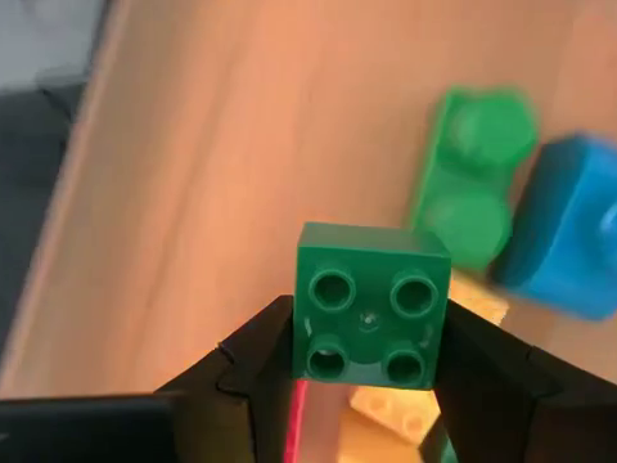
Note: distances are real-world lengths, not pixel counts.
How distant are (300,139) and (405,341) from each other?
0.363ft

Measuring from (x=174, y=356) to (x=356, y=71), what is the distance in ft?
0.47

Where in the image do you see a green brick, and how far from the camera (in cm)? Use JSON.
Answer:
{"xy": [370, 305], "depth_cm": 8.3}

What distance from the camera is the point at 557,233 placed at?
130mm

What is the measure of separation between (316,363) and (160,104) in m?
0.13

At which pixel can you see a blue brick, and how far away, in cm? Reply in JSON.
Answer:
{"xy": [594, 239], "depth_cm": 12.4}

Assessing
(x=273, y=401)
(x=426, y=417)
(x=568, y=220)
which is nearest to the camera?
(x=273, y=401)

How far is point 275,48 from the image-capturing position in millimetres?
172

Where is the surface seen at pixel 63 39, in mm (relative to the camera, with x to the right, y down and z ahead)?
(-101, -79, 174)

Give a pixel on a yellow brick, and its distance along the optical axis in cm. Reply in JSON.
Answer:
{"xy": [402, 409], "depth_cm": 15.7}

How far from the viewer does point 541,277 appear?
0.14m

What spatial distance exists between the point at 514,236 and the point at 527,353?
9.3 cm

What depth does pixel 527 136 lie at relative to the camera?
0.13 m

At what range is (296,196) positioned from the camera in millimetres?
175

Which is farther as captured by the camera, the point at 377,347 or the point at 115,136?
the point at 115,136

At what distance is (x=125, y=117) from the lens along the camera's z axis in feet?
0.55

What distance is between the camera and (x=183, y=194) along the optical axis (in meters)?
0.18

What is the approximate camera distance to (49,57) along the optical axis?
0.17 metres

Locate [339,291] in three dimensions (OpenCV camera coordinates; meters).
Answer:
(0.006, 0.012, 0.084)

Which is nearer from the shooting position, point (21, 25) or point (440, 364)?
point (440, 364)
